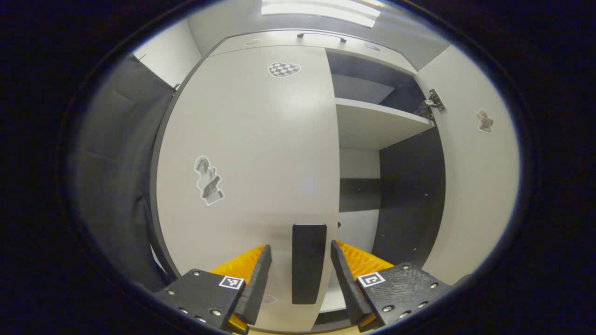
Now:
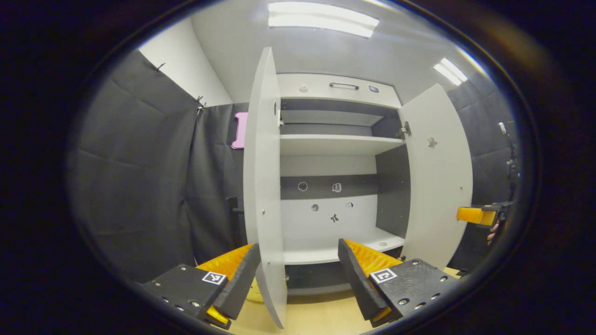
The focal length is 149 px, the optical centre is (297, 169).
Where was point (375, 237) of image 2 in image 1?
hidden
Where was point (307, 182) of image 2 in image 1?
hidden
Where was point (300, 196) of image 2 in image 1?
hidden
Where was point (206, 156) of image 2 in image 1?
hidden
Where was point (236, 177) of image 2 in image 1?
hidden
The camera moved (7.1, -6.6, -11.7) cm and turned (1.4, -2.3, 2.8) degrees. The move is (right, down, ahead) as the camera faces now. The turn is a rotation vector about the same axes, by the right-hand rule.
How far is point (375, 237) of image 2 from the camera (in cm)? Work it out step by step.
Same point in image 1: hidden, so can't triangulate
Estimated depth ≈ 53.5 cm
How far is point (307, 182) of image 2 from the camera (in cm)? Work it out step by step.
Same point in image 1: hidden, so can't triangulate
Estimated depth ≈ 67.9 cm
